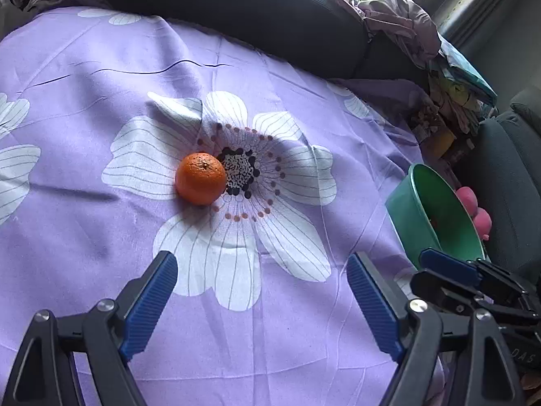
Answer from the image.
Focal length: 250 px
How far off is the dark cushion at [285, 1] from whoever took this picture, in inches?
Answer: 17.6 inches
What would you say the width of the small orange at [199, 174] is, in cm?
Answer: 4.0 centimeters
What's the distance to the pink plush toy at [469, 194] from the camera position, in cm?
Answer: 52.5 centimeters
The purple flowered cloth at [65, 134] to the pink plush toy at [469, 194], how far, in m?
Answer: 0.828 meters
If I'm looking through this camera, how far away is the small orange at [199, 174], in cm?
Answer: 18.3 centimeters
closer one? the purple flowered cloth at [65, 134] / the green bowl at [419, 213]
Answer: The purple flowered cloth
